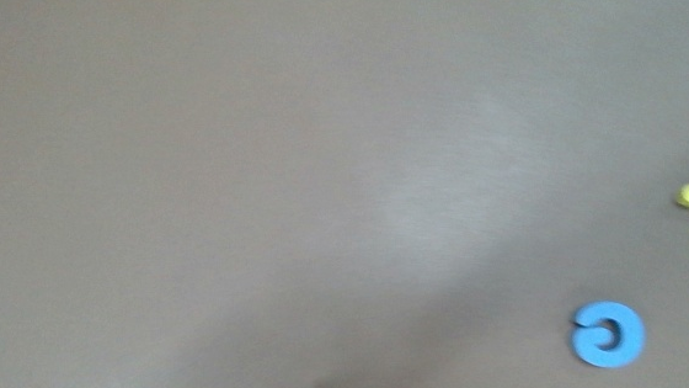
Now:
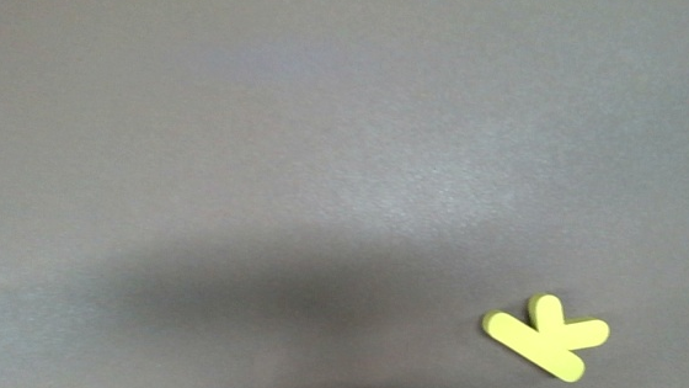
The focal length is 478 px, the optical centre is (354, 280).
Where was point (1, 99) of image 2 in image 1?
[305, 175]
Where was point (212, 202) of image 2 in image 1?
[453, 184]
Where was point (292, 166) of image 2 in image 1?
[493, 142]
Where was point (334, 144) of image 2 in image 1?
[513, 119]
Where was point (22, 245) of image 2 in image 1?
[347, 257]
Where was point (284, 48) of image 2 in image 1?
[461, 76]
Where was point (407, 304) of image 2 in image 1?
[598, 196]
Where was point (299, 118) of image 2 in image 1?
[487, 113]
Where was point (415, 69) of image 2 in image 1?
[544, 55]
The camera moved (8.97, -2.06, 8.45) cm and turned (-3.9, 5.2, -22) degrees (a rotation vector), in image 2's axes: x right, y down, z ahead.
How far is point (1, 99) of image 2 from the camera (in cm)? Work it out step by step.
Same point in image 1: (305, 175)
Lens distortion: small
With the camera's turn undone = (305, 175) rotated by (3.9, -5.2, 22) degrees = (311, 120)
Disparity in x = 311 - 1 = 310 px
Pixels from centre = 311 - 354 = -43 px
Depth = (focal length · move right - pixels from centre · move ahead) / disparity = (478 · 8.97 - (-43) · 8.45) / 310 = (4287.66 - (-363.35)) / 310 = 4651.01 / 310 = 15.0 cm
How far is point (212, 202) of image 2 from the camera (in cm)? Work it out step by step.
Same point in image 1: (453, 184)
Lens distortion: small
With the camera's turn undone = (453, 184) rotated by (3.9, -5.2, 22) degrees = (445, 188)
Disparity in x = 445 - 212 = 233 px
Pixels from centre = 445 - 354 = 91 px
Depth = (focal length · move right - pixels from centre · move ahead) / disparity = (478 · 8.97 - 91 · 8.45) / 233 = (4287.66 - 768.95) / 233 = 3518.71 / 233 = 15.1 cm
